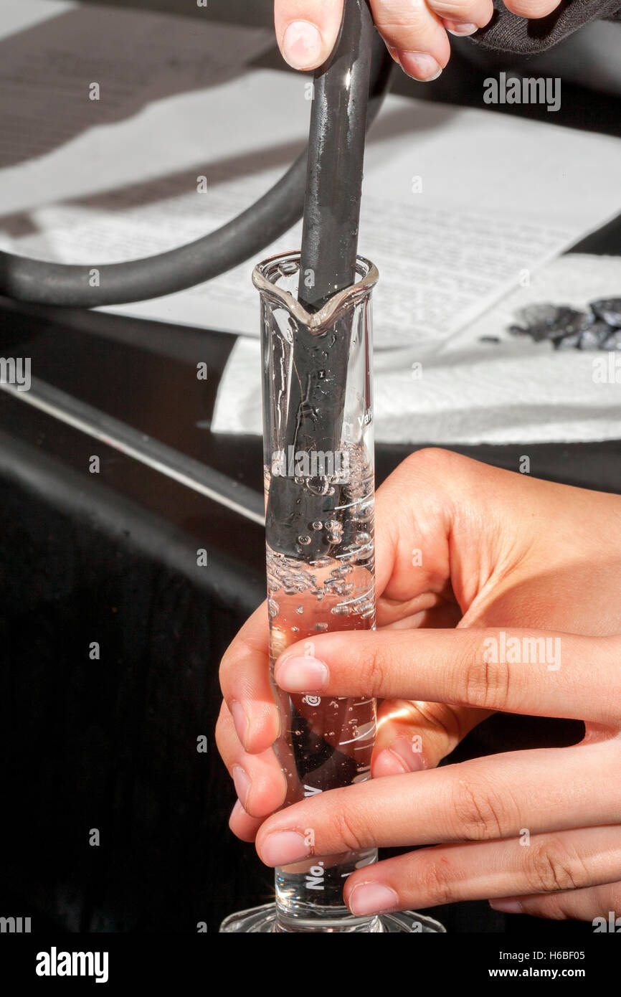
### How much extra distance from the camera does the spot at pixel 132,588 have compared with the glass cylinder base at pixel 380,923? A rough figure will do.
90 mm

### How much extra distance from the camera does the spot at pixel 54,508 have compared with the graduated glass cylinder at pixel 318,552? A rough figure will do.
161 mm

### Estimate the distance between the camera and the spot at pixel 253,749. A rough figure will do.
403 mm

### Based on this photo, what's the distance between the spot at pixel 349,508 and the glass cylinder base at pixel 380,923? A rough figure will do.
114 mm

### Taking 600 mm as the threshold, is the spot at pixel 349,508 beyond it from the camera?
no

